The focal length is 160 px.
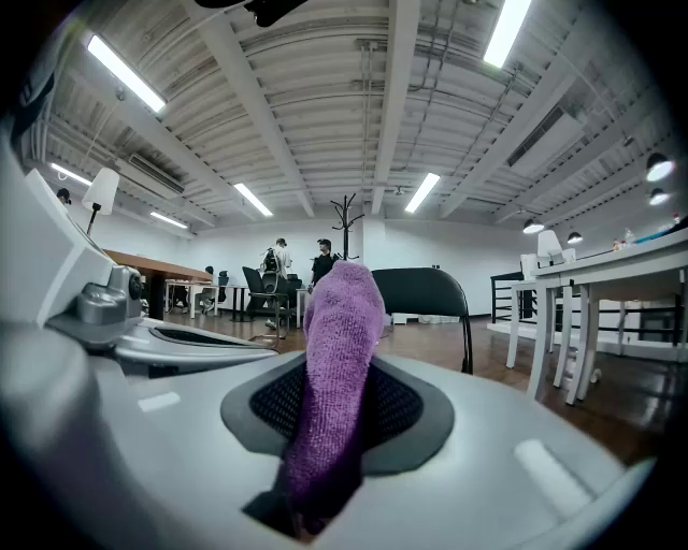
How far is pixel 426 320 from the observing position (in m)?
3.394

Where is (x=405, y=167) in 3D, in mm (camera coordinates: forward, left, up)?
(2565, -1182, 1912)

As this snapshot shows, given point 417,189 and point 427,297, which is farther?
point 417,189

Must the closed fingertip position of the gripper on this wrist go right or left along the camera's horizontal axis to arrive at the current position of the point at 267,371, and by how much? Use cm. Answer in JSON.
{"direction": "left", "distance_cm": 2.8}

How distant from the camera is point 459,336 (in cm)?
206.8

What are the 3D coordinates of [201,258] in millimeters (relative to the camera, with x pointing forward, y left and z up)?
(3945, 4152, 381)

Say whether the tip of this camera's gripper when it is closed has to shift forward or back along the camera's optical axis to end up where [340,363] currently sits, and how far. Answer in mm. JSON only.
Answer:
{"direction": "back", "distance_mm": 37}

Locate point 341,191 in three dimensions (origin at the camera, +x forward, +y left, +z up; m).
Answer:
(3.367, 0.000, 1.753)

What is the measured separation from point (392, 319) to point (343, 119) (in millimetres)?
3695

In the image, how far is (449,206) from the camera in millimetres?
3285

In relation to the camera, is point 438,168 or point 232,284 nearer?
point 438,168

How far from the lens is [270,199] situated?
353.3cm

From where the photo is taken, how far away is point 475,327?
245.0 cm

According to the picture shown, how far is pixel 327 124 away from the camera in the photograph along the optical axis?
1.784m

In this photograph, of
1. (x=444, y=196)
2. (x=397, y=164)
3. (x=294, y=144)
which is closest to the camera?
(x=294, y=144)

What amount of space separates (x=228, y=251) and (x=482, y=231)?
22.653ft

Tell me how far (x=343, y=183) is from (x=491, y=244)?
13.549ft

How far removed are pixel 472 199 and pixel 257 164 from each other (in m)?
4.711

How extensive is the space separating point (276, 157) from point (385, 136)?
161.4cm

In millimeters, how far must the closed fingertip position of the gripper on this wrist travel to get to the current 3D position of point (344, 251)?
1508

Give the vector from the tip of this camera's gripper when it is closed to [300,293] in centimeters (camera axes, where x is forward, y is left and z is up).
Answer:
(300.4, 79.4, -39.2)

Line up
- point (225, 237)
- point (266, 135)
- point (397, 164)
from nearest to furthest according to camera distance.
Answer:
1. point (266, 135)
2. point (397, 164)
3. point (225, 237)

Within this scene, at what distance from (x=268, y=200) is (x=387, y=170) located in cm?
279.3

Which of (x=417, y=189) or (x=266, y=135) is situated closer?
(x=266, y=135)

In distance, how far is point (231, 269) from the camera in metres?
3.848

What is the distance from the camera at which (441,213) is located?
3693mm

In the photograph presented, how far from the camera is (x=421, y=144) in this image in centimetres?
203.0
